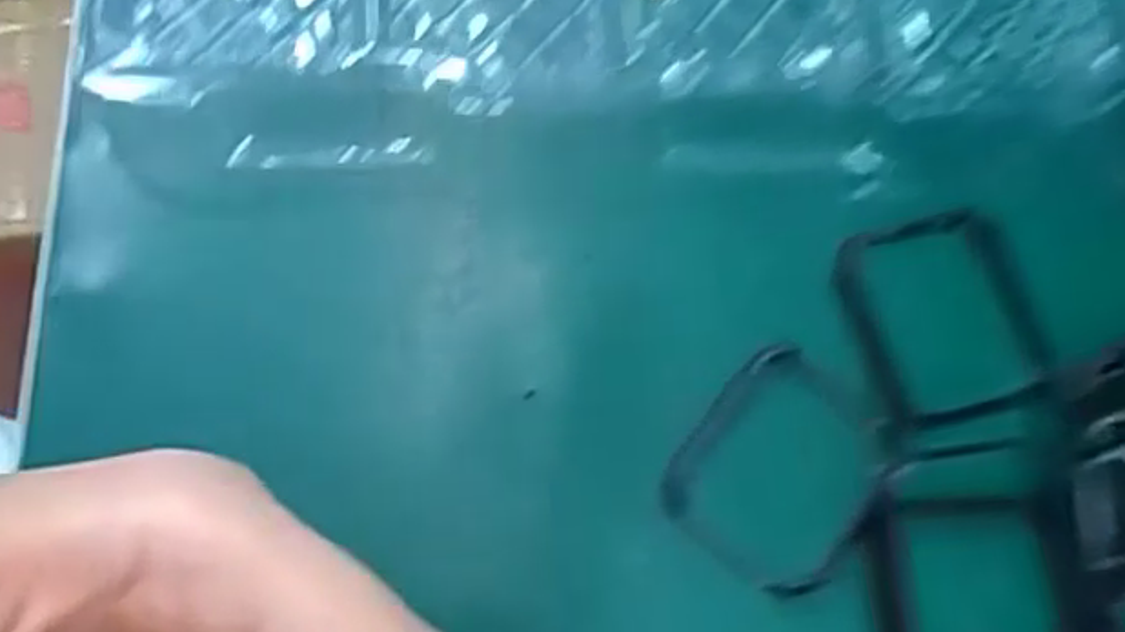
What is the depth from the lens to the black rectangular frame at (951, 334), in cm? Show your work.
Opposite edges: (908, 220), (978, 424)
Real size across the view ≈ 4.7 cm
Apparent size = √((978 − 908)² + (424 − 220)²) = 216 px
Focal length ≈ 1130 px
Depth = focal length × real size / apparent size = 1130 × 4.7 / 216 = 24.6 cm
